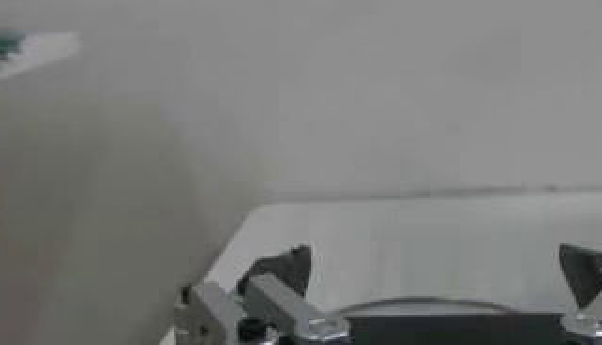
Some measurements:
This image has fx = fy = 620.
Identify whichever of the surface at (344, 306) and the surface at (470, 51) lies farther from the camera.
surface at (470, 51)
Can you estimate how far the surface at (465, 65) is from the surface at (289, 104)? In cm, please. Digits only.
19.3
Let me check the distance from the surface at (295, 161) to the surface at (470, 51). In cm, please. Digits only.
22.7
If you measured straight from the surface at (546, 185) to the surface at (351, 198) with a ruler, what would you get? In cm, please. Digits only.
21.4
